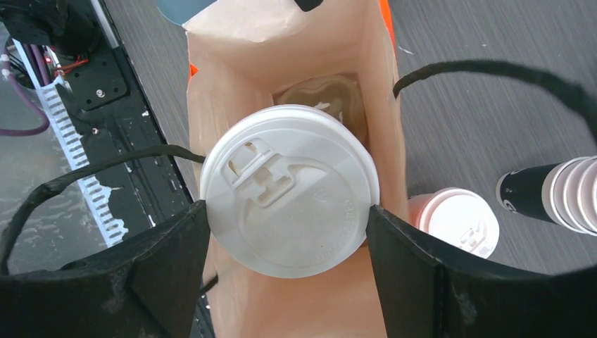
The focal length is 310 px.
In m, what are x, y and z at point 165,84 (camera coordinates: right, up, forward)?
(-0.185, 0.126, 0.433)

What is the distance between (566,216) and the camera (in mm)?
337

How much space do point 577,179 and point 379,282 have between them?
1.101 feet

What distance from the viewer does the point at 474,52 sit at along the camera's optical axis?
1.508 feet

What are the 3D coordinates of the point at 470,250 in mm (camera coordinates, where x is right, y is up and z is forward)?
(192, -84, 329)

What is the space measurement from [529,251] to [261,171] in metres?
0.503

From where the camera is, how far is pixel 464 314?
64 mm

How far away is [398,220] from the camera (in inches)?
4.60

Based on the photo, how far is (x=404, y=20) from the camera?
1.493ft

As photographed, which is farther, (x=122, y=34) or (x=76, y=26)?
(x=122, y=34)

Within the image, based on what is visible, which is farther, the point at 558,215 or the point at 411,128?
the point at 411,128

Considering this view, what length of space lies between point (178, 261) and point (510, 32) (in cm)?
57.5

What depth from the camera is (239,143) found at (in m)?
0.133

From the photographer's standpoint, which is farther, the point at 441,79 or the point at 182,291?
the point at 441,79

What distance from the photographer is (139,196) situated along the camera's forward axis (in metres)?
0.425

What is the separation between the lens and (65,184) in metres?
0.412

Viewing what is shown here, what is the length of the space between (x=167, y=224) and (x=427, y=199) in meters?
0.309

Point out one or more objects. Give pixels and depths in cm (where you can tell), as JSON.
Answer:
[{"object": "shaded lid", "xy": [317, 95]}, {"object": "takeout coffee", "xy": [288, 204], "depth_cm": 14.2}]
